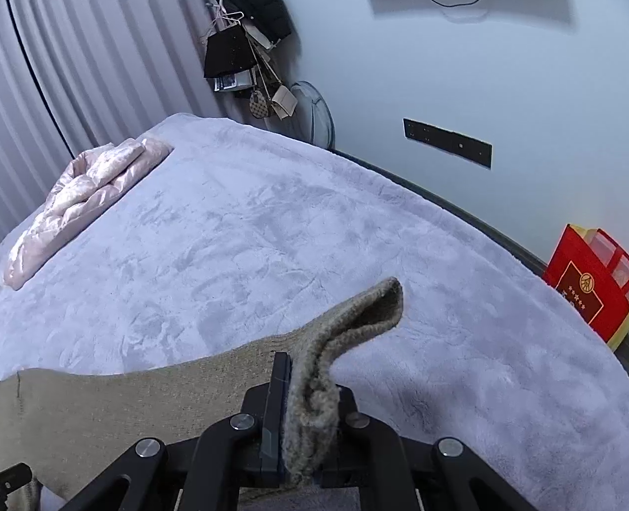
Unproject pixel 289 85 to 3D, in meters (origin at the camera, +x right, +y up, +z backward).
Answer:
(-0.137, 1.059, -1.685)

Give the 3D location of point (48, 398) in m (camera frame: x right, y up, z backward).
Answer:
(-0.301, -0.154, -0.218)

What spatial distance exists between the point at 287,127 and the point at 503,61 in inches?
55.28

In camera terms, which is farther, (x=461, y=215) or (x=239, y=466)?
(x=461, y=215)

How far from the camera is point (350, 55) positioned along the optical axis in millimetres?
1147

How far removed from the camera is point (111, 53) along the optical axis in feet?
3.633

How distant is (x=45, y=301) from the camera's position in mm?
364

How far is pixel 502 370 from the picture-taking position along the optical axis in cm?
15.6

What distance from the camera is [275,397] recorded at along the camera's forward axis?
3.19 inches

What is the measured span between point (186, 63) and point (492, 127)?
5.182 ft

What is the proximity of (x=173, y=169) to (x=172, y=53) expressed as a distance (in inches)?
52.01

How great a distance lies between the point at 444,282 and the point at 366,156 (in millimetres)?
1401

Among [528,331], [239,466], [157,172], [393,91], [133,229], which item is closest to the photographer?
[239,466]

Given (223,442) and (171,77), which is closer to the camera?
(223,442)

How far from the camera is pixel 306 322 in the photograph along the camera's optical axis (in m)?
0.215

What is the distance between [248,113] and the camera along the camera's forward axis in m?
1.754

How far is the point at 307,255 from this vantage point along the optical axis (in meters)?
0.282
